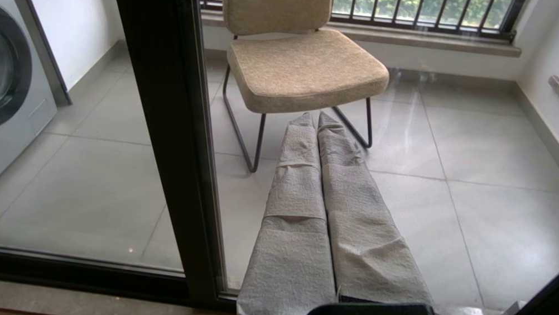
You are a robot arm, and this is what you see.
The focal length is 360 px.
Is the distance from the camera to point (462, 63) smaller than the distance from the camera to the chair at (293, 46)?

no

